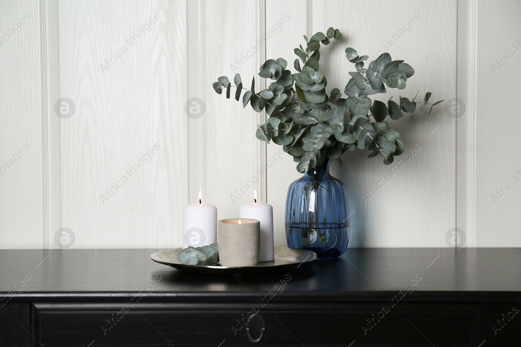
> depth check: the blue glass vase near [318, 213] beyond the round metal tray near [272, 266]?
yes
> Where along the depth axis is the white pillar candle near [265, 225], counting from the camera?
The estimated depth of the white pillar candle near [265, 225] from the camera is 44.6 inches.
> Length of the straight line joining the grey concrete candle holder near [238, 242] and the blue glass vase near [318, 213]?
Taking depth into account, the grey concrete candle holder near [238, 242] and the blue glass vase near [318, 213] are 9.8 inches apart.
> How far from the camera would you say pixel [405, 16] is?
In camera coordinates, pixel [405, 16] has a depth of 54.7 inches.
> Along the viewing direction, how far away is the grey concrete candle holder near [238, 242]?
The distance between the lens and the grey concrete candle holder near [238, 242] is 41.6 inches.
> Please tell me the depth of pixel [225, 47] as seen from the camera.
Measured from the camera, pixel [225, 47] is 54.7 inches away.
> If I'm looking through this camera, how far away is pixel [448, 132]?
From the lens, pixel [448, 132] is about 54.8 inches away.
